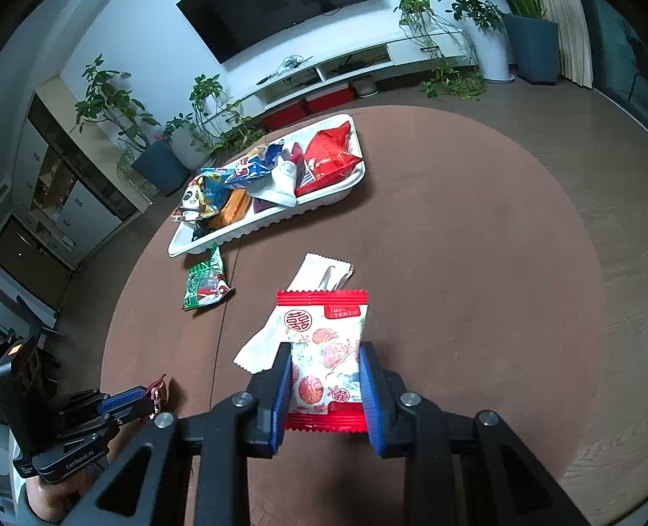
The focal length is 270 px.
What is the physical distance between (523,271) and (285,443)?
0.21m

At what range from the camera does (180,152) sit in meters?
1.97

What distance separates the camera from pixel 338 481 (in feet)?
0.40

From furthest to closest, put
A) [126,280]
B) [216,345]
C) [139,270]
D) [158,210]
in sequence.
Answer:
[158,210] > [126,280] > [139,270] > [216,345]

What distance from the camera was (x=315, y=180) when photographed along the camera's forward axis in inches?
9.93

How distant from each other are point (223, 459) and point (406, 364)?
0.13 meters

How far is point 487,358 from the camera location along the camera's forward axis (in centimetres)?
13.1

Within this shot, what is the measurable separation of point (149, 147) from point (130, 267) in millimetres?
1114

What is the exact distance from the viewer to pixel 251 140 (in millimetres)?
1900

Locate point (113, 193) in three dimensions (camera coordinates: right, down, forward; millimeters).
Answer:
(-2503, -896, 2358)

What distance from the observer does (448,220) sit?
20.4 centimetres

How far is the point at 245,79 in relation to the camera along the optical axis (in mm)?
1750

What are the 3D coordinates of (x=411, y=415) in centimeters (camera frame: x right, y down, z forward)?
(2.6, 4.5, 6.6)

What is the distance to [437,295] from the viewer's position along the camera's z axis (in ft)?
0.56

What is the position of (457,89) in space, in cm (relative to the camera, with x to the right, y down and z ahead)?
(84.6, -113.4, 127.3)

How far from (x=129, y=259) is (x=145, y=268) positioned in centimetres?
215.5

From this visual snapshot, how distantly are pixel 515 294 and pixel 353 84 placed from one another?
6.765 ft

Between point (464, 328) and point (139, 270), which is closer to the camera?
point (464, 328)

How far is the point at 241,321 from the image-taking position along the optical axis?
232 millimetres

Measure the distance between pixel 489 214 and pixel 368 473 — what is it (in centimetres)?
21.3

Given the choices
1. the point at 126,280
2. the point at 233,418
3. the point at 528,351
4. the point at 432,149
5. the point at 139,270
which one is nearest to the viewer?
the point at 233,418

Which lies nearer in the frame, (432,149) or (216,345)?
(216,345)

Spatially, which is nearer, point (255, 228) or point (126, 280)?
point (255, 228)
